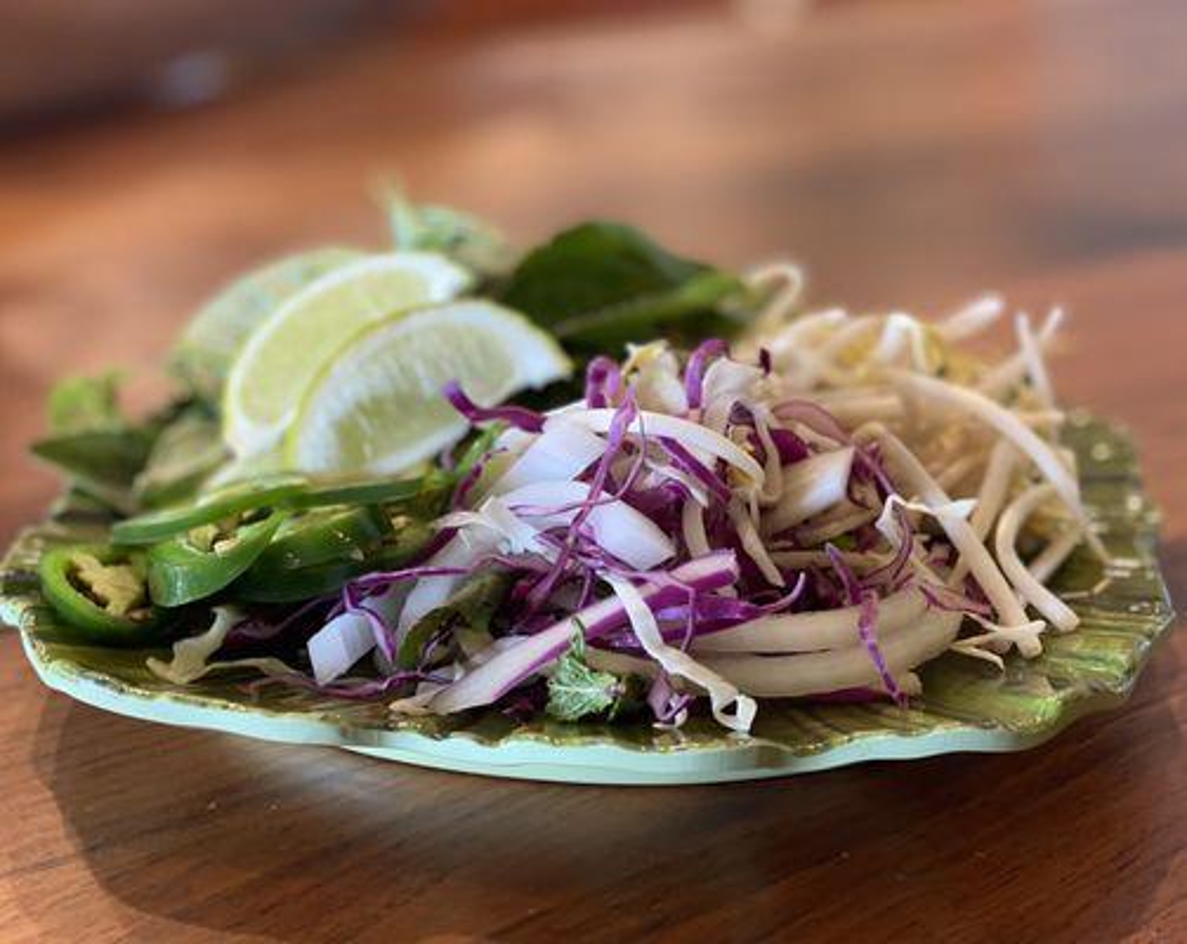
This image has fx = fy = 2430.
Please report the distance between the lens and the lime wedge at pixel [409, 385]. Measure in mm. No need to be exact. 472 mm.
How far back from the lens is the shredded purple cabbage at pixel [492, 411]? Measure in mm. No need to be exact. 434 mm, roughly.
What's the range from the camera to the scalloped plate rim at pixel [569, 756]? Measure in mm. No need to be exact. Estimated at 375 mm.
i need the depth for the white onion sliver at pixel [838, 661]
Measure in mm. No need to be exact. Approximately 396 mm.
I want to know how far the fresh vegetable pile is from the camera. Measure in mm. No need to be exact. It's roughly 412 mm from the lens.
